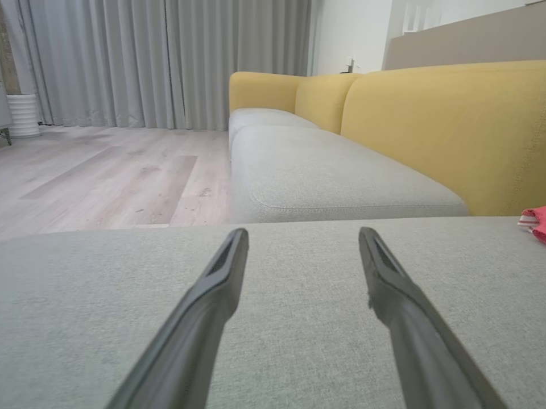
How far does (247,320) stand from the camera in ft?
0.699

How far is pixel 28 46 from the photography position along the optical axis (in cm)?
289.8

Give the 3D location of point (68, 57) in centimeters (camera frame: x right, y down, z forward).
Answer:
(-206.3, -149.3, 298.5)

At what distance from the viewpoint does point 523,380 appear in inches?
6.22

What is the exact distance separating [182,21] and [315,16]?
1395 mm

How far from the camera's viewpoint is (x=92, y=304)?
0.233 m

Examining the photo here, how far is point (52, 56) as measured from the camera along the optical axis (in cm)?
296.0

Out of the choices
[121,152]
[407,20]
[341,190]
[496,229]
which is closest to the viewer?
[496,229]

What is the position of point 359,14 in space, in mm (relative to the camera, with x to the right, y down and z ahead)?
(613, -1363, 1950)

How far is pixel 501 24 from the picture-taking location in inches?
34.90

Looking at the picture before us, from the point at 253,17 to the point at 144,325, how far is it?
356.9 centimetres

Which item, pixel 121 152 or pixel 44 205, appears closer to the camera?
pixel 44 205

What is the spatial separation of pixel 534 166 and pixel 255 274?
0.676 metres

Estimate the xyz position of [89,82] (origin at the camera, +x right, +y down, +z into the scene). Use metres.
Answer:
(-1.915, -1.285, 3.097)

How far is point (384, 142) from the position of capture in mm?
1095

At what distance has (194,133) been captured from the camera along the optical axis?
3155 millimetres

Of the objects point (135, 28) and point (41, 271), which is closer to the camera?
point (41, 271)

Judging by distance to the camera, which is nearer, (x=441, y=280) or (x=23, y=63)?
(x=441, y=280)

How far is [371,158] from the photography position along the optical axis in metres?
0.842

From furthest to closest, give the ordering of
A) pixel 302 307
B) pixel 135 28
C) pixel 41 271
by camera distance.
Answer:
1. pixel 135 28
2. pixel 41 271
3. pixel 302 307

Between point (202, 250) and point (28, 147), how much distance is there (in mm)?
2687

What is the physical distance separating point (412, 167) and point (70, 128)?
3.401 metres

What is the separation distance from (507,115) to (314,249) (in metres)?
0.612
